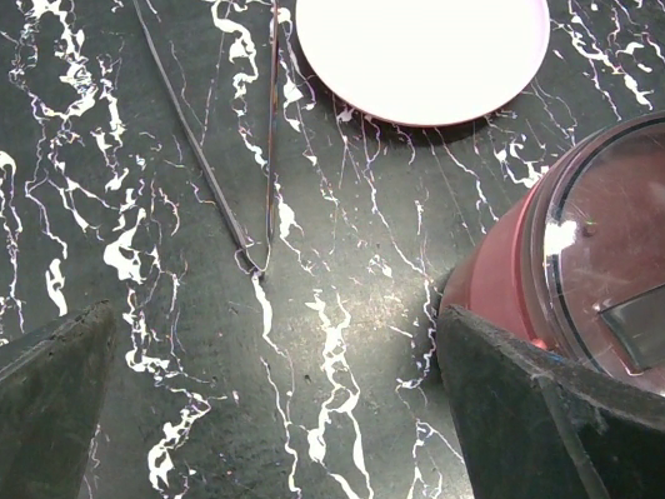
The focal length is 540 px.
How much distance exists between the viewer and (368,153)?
428mm

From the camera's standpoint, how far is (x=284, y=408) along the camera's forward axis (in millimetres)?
369

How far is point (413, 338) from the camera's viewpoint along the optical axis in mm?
388

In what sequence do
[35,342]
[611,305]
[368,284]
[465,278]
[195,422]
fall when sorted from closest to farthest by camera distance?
[35,342] → [611,305] → [465,278] → [195,422] → [368,284]

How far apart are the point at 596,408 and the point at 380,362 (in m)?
0.306

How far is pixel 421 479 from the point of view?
36.1cm

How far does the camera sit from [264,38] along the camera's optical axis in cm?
45.5

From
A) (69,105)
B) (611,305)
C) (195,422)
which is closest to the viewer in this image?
(611,305)

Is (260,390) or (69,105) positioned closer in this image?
(260,390)

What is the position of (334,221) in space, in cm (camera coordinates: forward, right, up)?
(41.0, 0.0, 2.1)

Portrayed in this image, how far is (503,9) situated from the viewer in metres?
0.454

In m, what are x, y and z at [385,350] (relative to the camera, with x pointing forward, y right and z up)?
(0.384, 0.036, -0.071)

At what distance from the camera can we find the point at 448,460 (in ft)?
1.198

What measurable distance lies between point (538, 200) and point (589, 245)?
27 millimetres

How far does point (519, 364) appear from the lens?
0.338ft

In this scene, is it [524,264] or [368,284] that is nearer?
[524,264]

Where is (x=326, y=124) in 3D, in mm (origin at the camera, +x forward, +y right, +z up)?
(434, -6, 100)

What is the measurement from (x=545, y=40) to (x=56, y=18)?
409 millimetres

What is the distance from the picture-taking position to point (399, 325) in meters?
0.390

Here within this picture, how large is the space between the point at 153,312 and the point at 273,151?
0.153 m

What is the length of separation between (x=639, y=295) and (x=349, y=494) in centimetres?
23.2

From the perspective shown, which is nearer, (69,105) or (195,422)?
(195,422)

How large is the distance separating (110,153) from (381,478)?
31.4cm
